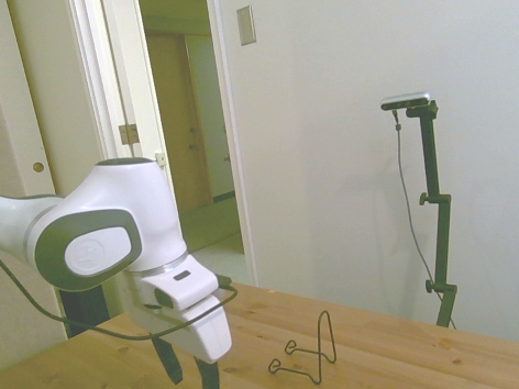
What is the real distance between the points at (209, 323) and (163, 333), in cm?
11.2
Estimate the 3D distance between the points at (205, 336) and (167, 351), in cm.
16.0
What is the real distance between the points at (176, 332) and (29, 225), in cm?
22.0
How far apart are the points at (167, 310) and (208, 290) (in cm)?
5.9
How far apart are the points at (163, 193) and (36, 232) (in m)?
0.14
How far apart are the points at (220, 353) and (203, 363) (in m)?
0.05
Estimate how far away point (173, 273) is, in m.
0.53
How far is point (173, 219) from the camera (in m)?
0.53
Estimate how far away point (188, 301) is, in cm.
50.3
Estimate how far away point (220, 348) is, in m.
0.53
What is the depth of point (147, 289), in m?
0.53
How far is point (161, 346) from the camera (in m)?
0.64
